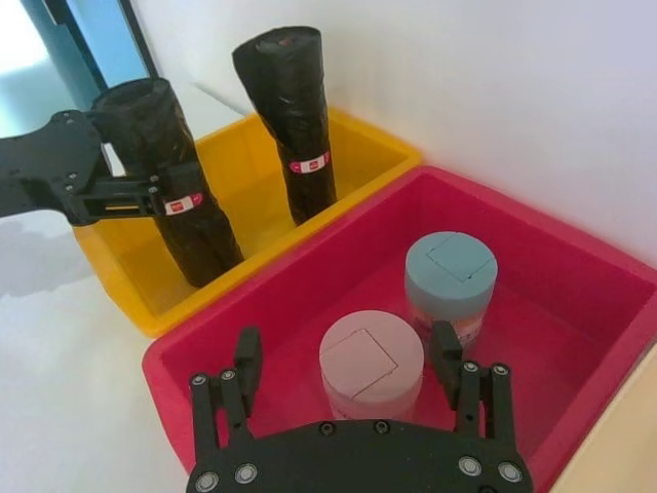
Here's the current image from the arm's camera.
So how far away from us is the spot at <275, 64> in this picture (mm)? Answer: 257 mm
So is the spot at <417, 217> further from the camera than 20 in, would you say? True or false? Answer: false
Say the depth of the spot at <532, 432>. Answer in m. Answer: 0.227 m
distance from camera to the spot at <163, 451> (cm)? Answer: 25.0 cm
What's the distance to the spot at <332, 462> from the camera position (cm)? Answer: 10.1 cm
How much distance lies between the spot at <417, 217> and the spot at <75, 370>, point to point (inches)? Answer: 11.3 in
